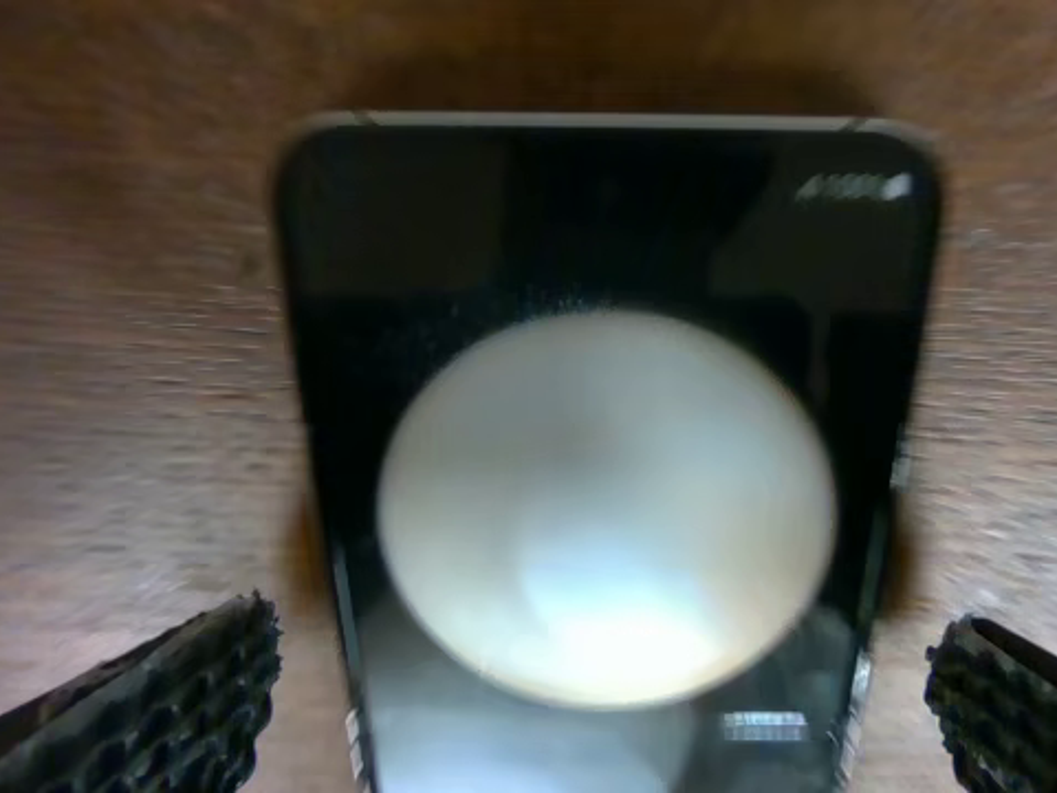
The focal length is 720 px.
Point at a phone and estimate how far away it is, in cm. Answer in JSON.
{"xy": [474, 221], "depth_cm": 8.0}
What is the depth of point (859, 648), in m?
0.102
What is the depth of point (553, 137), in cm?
7.7
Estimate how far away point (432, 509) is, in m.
0.088
